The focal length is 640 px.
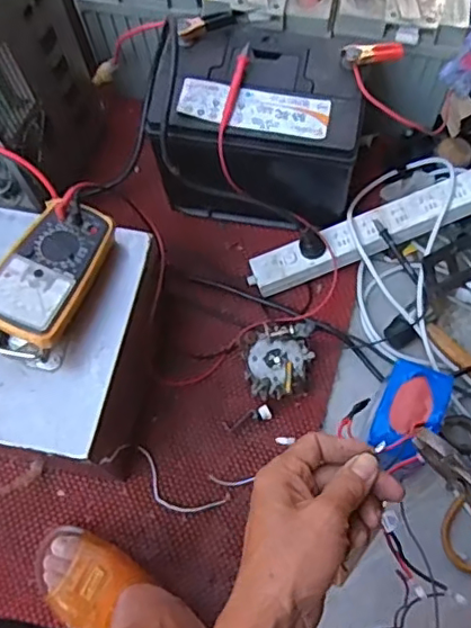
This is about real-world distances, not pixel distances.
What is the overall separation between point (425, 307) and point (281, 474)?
1.581 feet

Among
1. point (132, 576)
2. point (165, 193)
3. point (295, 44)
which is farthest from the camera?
point (165, 193)

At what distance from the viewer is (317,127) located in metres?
0.764

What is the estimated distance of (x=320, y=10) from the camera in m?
0.829

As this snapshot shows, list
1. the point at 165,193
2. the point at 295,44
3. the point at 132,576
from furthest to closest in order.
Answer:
the point at 165,193 → the point at 295,44 → the point at 132,576

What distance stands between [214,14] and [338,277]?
1.207 ft

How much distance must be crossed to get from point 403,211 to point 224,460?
41.1cm

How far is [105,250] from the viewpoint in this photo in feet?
2.361

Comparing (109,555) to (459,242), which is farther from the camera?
(459,242)

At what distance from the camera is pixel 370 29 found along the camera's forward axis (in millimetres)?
819

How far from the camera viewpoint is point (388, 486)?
43.0 centimetres

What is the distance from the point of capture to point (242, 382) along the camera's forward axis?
84.8cm

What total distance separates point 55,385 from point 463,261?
1.842 ft

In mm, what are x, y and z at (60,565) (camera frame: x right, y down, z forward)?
(-204, 295, 744)

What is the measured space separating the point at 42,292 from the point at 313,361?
0.354 metres

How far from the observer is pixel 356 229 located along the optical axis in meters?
0.865

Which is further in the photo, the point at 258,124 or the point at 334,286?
the point at 334,286

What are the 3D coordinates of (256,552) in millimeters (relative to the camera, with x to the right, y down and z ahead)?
(13, 149, 390)

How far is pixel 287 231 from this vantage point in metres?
0.921

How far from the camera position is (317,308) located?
2.879ft

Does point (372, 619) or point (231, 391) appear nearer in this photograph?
point (372, 619)

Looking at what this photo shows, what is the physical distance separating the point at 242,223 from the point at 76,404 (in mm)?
386

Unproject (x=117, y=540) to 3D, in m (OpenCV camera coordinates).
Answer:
(-0.144, 0.281, 0.783)
